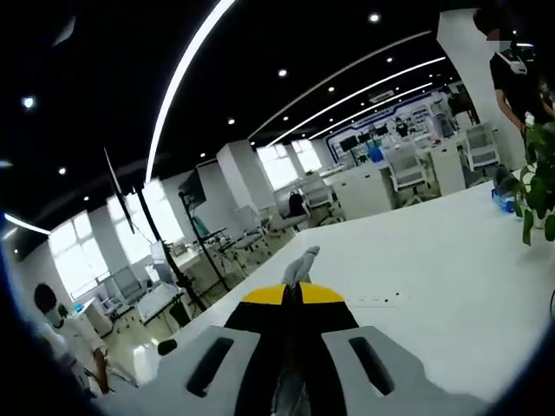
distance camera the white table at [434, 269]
I'd estimate 35.2 cm.
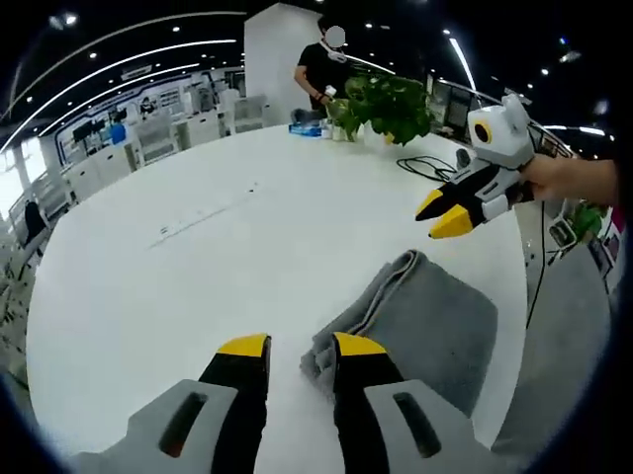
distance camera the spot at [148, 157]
I'd estimate 171.8 cm.
